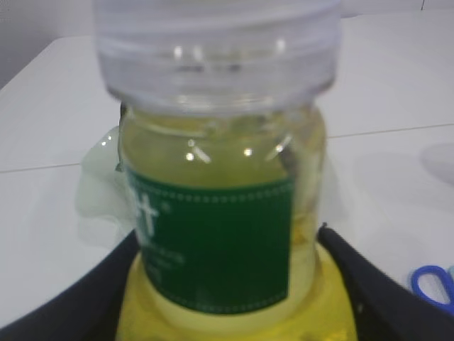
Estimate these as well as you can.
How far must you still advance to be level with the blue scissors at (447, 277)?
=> The forward offset of the blue scissors at (447, 277) from the gripper's fingertips along the gripper's pointing direction is 10.2 centimetres.
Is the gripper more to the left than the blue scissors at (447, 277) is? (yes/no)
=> Yes.
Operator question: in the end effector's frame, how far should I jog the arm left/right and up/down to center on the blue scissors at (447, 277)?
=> The alignment correction needed for the blue scissors at (447, 277) in the gripper frame is 15.3 centimetres to the right and 9.5 centimetres down.
